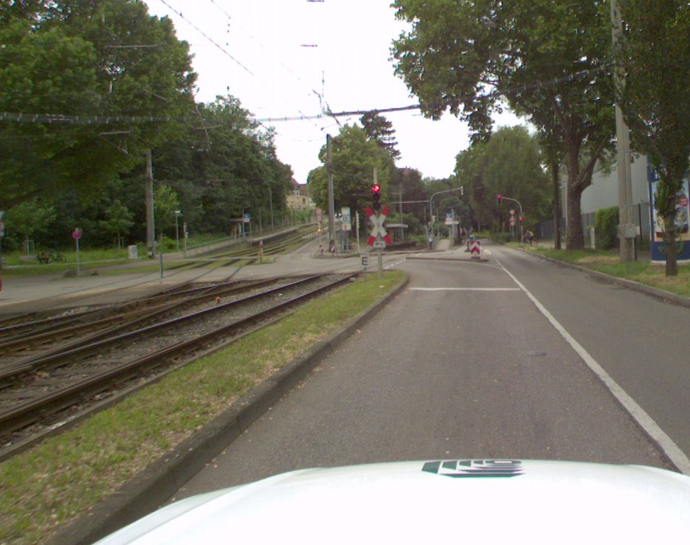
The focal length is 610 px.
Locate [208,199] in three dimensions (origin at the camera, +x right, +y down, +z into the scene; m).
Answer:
(-16.03, -9.22, 80.27)

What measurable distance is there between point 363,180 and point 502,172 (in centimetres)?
1862

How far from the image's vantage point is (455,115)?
986 inches

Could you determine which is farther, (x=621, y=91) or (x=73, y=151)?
(x=73, y=151)

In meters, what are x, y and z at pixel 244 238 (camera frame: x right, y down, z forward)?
(-12.11, -4.61, 83.00)

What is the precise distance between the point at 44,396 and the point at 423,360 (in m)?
3.79

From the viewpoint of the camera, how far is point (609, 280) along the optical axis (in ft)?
59.7

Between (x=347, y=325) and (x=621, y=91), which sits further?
(x=621, y=91)

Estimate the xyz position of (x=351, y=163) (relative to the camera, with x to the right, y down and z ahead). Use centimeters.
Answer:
(131, -1236, 6999)

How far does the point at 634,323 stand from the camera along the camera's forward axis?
30.4ft

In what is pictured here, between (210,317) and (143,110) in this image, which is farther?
(143,110)

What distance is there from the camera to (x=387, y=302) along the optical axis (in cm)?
1282

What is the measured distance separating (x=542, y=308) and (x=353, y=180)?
199 feet

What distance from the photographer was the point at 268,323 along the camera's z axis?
1077 centimetres

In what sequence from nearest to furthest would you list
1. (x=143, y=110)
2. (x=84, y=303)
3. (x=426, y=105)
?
(x=84, y=303)
(x=426, y=105)
(x=143, y=110)

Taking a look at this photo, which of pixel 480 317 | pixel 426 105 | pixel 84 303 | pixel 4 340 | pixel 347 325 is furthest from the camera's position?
pixel 426 105

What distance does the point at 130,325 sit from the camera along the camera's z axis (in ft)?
41.8

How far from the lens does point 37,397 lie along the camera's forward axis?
6634 millimetres

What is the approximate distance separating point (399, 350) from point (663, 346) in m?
3.45

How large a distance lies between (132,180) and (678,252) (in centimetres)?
7075

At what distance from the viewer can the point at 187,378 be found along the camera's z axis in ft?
21.5

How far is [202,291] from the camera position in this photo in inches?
861

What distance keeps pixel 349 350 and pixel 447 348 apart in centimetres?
125
